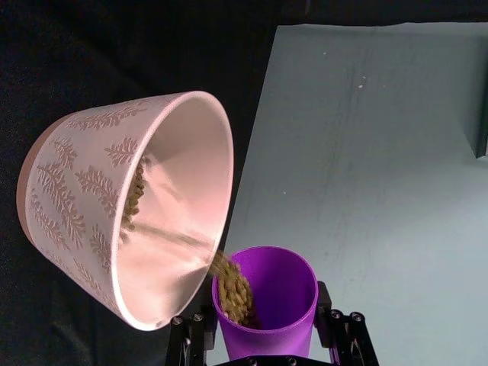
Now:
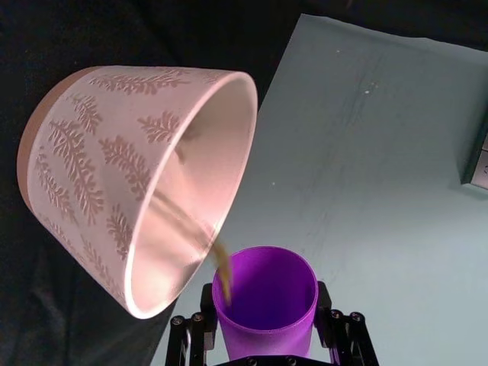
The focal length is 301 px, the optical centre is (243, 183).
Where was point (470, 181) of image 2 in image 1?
[484, 154]
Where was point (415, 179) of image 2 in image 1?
[427, 162]
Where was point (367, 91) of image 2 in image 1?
[360, 86]
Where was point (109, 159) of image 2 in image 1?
[85, 187]
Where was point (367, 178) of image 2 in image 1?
[377, 170]
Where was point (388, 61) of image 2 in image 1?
[375, 52]
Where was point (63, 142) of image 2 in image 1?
[48, 181]
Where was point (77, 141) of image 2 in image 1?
[59, 177]
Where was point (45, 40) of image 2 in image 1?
[25, 98]
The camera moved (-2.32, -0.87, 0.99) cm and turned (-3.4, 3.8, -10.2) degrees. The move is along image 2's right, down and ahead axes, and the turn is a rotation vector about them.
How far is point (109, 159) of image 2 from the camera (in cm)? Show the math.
Same point in image 1: (85, 187)
Lens distortion: small
Without the rotation = (85, 187) rotated by (3.4, -3.8, 10.2) degrees = (62, 138)
Parallax in x = 62 - 109 = -47 px
Pixels from centre = 62 - 243 = -181 px
Depth = (focal length × move right - pixels from centre × move ahead) / parallax = (301 × (-2.32) - (-181) × 0.99) / (-47) = (-698.32 - (-179.19)) / (-47) = -519.13 / (-47) = 11.0 cm
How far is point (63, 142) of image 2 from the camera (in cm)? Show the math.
Same point in image 1: (48, 181)
Lens distortion: small
Without the rotation = (48, 181) rotated by (3.4, -3.8, 10.2) degrees = (23, 124)
Parallax in x = 23 - 63 = -40 px
Pixels from centre = 23 - 243 = -220 px
Depth = (focal length × move right - pixels from centre × move ahead) / parallax = (301 × (-2.32) - (-220) × 0.99) / (-40) = (-698.32 - (-217.8)) / (-40) = -480.52 / (-40) = 12.0 cm
